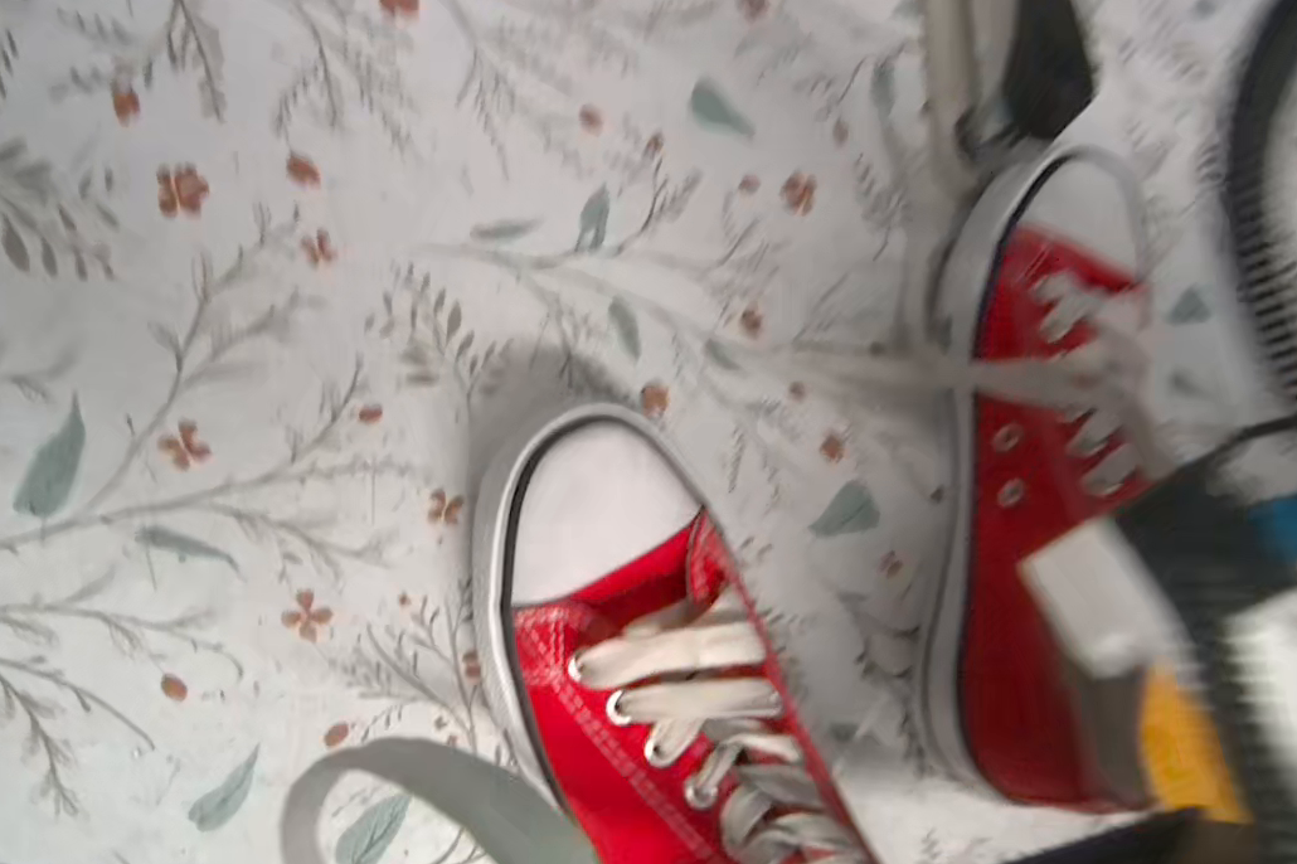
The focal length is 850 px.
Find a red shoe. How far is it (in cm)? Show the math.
Pixel: (1028, 728)
Edge pixels: (1032, 802), (1055, 152)
Apparent span = sqrt((1055 - 1032)^2 + (802 - 152)^2) = 650 px
Actual span ≈ 23.3 cm
Depth = focal length * actual span / apparent span = 850 * 23.3 / 650 = 30.5 cm
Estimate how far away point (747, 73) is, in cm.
35.3
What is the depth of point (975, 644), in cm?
30.4
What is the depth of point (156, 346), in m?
0.266
